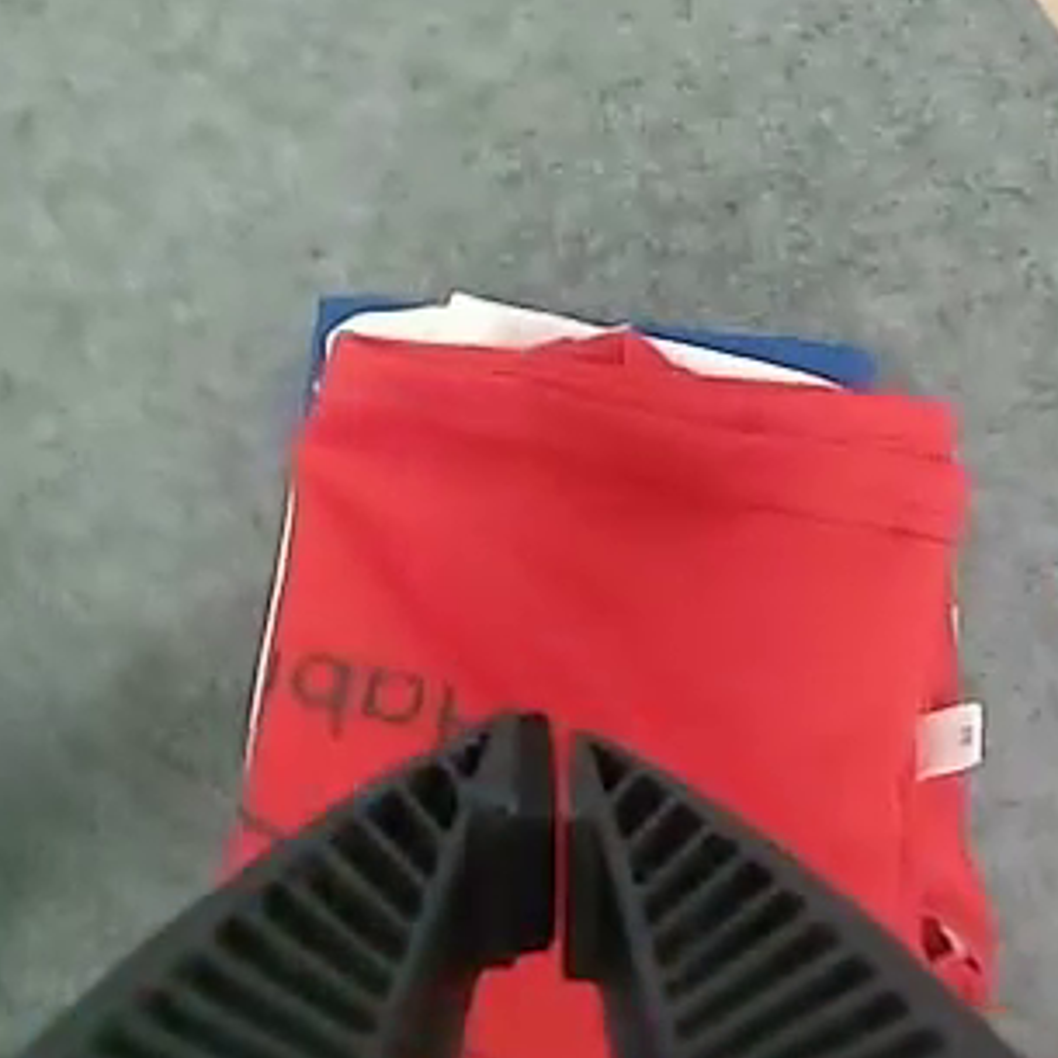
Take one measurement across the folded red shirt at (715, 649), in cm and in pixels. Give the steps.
Physical size ≈ 14.9 cm
Endpoints: (284, 571), (953, 693)
Size in the image = √((953 − 284)² + (693 − 571)²) = 680 px
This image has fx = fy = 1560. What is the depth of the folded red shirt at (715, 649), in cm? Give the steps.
Depth = focal length × physical size ÷ size in the image = 1560 × 14.9 ÷ 680 = 34.2 cm
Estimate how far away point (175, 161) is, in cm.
42.3
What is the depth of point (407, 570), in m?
0.344
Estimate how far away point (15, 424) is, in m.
0.381
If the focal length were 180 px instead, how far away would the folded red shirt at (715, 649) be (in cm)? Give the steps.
Depth = focal length × physical size ÷ size in the image = 180 × 14.9 ÷ 680 = 3.9 cm
